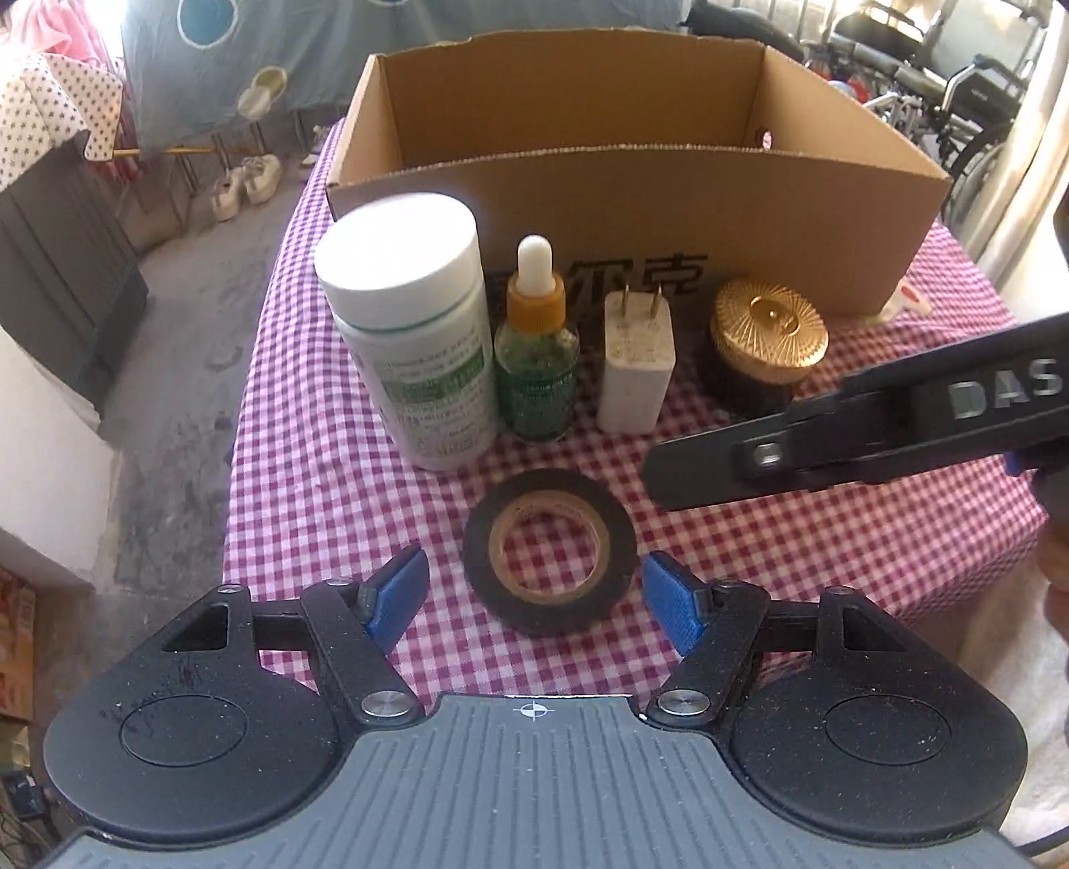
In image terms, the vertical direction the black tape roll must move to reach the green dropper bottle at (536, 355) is up.
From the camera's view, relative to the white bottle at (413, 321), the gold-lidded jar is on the right.
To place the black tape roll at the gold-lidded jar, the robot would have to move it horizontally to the right in the image.
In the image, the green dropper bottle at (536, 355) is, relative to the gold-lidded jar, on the left.
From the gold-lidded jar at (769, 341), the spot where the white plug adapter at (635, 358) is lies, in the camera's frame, 0.06 m left, 0.01 m down and 0.01 m back.
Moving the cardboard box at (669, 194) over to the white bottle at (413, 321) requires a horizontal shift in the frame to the left.
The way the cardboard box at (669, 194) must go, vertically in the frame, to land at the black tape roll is down.
